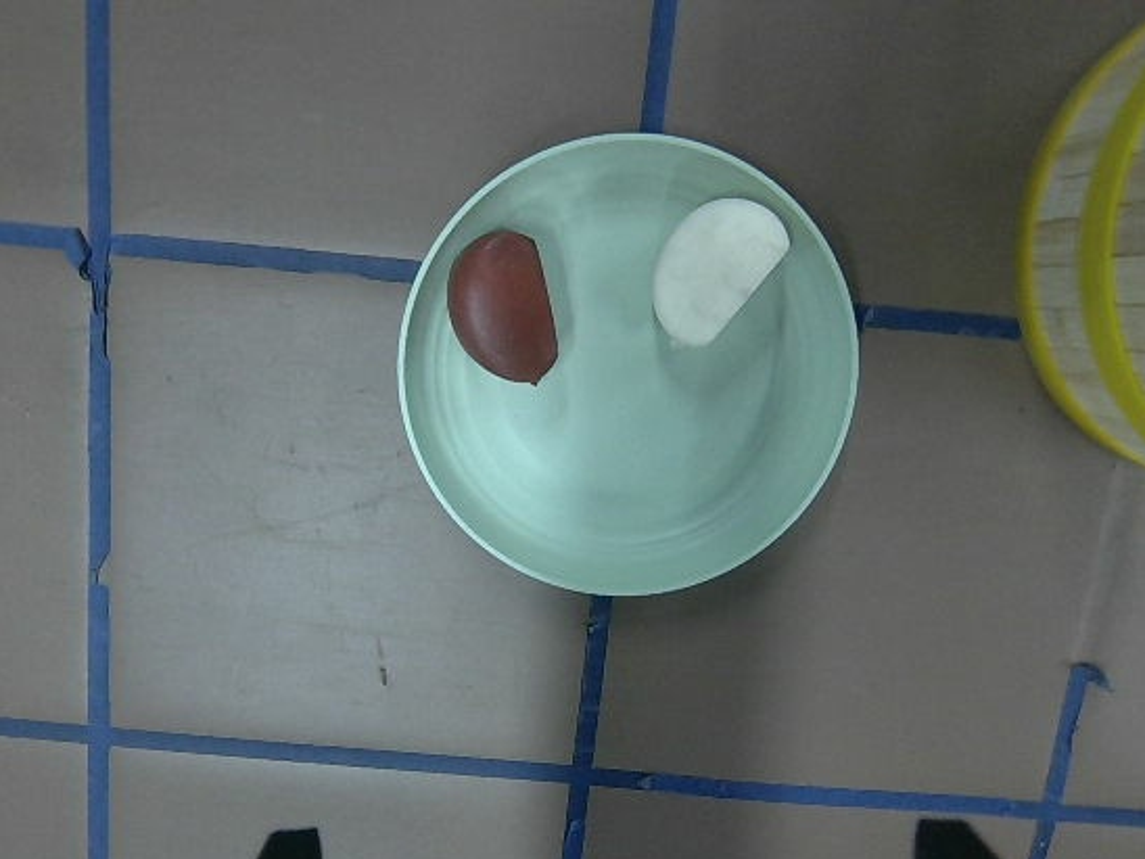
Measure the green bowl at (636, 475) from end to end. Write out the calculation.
True span ≈ 19.9 cm
Endpoints: (628, 134), (628, 594)
Apparent span = 594 − 134 = 460 px
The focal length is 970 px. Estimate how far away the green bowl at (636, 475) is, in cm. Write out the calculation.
Distance = focal length × true span ÷ apparent span = 970 × 19.9 ÷ 460 = 42.0 cm
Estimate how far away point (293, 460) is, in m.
0.453
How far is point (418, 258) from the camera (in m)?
0.434
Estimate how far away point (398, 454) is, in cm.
45.3
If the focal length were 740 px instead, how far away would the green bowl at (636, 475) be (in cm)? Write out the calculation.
Distance = focal length × true span ÷ apparent span = 740 × 19.9 ÷ 460 = 32.0 cm
